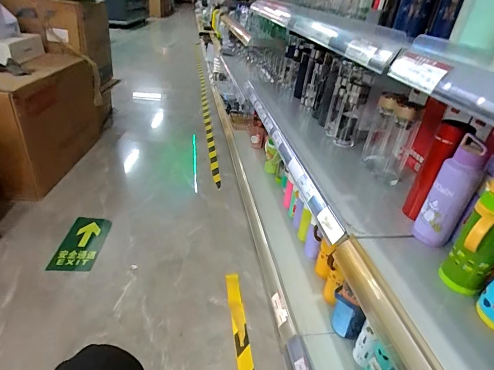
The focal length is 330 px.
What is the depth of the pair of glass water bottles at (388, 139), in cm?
85.9
